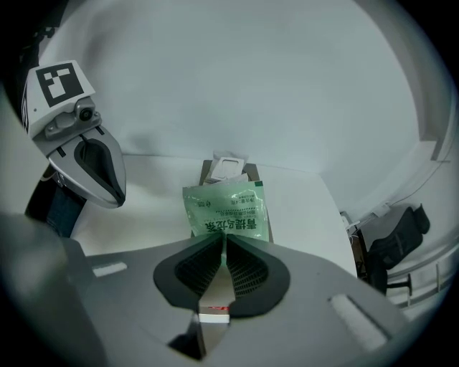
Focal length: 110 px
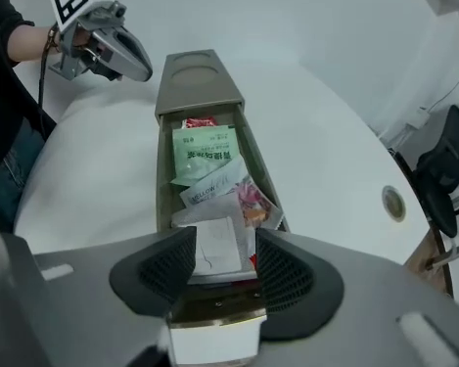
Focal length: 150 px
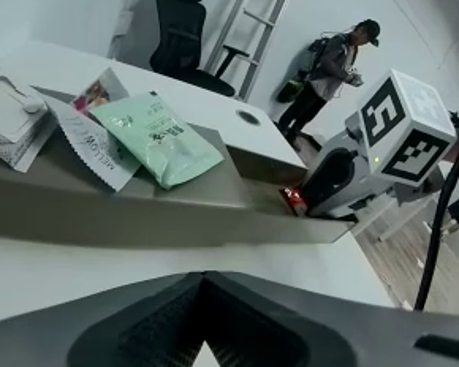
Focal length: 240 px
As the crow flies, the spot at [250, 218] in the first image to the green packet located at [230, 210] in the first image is 1in.
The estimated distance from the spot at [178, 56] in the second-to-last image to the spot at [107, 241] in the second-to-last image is 15in.
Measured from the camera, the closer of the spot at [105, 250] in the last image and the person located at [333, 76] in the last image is the spot at [105, 250] in the last image.
